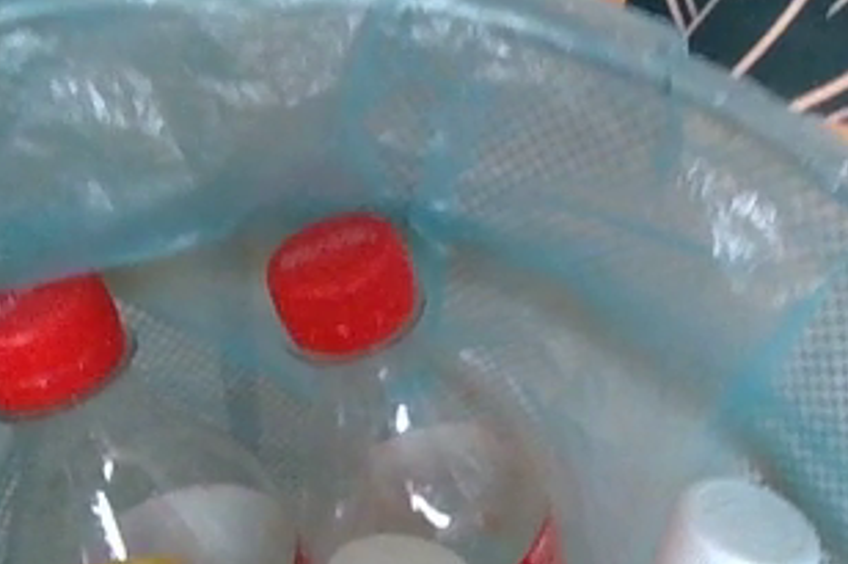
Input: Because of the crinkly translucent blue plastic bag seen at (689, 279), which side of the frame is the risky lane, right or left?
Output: Right.
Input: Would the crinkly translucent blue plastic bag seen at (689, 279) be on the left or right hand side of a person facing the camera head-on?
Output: Left.
